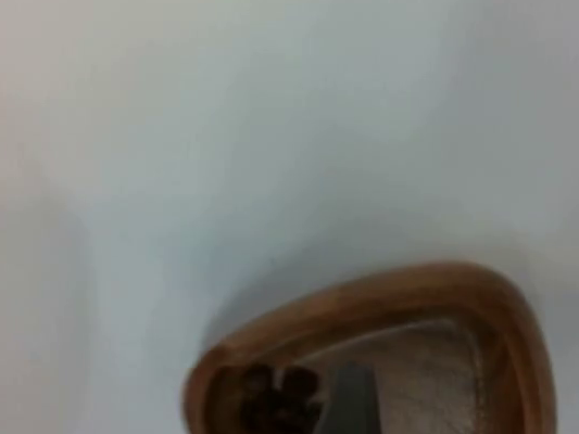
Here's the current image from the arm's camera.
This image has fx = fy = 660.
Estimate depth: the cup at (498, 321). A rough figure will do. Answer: The depth is 7 inches.
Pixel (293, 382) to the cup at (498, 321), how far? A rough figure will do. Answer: About 2 inches, straight-line.
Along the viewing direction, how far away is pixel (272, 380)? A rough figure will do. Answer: Its depth is about 7 inches.
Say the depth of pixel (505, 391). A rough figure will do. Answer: Roughly 7 inches from the viewpoint.
